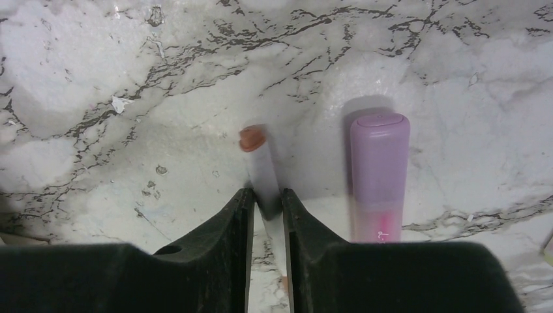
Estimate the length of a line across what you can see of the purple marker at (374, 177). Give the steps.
Physical size ≈ 2.3 cm
Edge pixels: (351, 177), (405, 177)
Size in pixels = 405 - 351 = 54 px
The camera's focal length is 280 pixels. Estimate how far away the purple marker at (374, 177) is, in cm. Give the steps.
Distance from the camera = focal length · physical size / size in pixels = 280 · 2.3 / 54 = 11.9 cm
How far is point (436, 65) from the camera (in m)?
0.116
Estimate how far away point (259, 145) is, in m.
0.133
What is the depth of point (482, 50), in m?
0.112
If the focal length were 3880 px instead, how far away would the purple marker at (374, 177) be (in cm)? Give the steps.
Distance from the camera = focal length · physical size / size in pixels = 3880 · 2.3 / 54 = 165.3 cm
